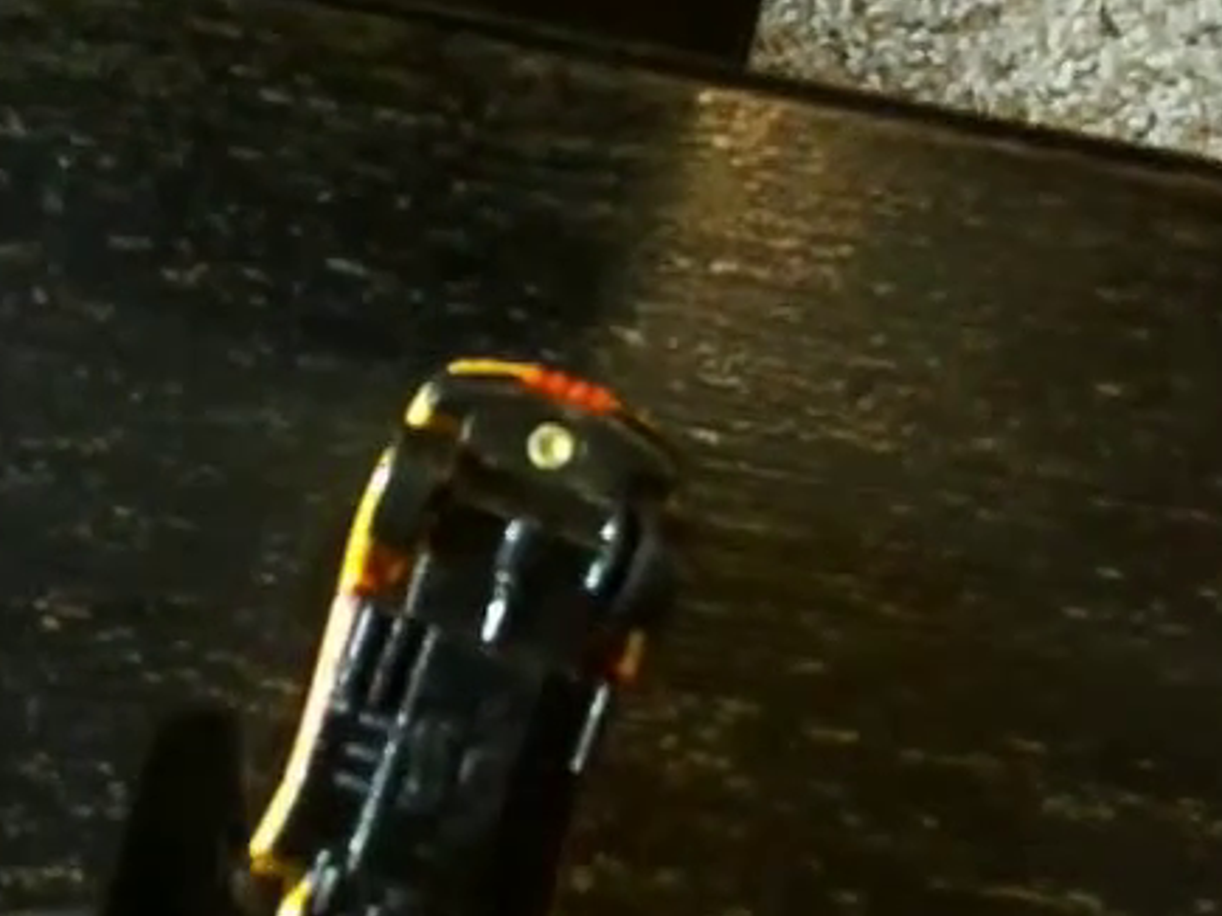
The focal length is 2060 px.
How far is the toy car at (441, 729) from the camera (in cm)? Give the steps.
Actual size ≈ 2.8 cm
Opposite edges: (312, 679), (577, 782)
Apparent size = √((577 − 312)² + (782 − 679)²) = 284 px
Distance from the camera = focal length × actual size / apparent size = 2060 × 2.8 / 284 = 20.3 cm
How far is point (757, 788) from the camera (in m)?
0.218
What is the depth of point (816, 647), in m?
0.221
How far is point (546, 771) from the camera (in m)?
0.199
